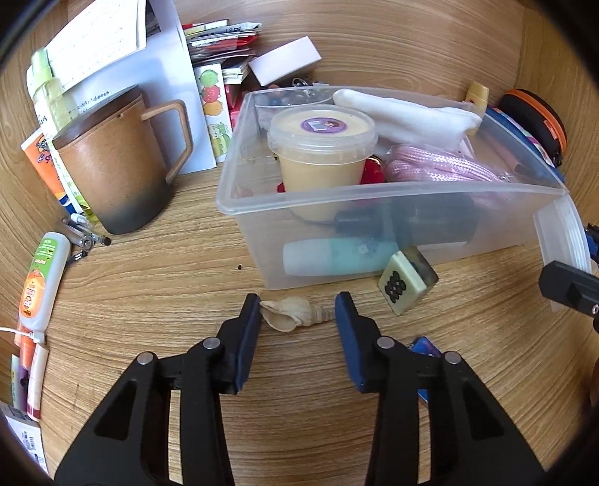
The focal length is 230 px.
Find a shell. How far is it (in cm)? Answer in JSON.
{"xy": [294, 313], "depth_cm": 11.4}
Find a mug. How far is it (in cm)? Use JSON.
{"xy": [115, 164], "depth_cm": 12.3}
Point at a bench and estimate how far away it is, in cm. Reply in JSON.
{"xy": [142, 283], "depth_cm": 13.9}
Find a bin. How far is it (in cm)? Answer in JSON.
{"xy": [374, 194], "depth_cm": 7.8}
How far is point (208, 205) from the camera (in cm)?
18.7
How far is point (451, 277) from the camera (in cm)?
13.4
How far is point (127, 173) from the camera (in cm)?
13.4
